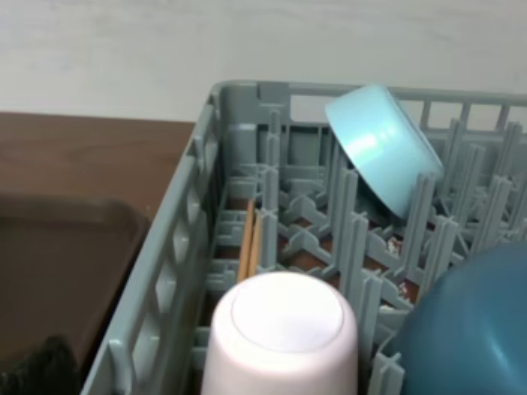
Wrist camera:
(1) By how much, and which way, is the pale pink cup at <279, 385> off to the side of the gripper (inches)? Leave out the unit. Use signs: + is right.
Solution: -0.4
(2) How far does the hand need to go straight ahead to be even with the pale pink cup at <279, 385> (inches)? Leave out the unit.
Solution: 2.1
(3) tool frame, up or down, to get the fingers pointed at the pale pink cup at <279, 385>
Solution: down
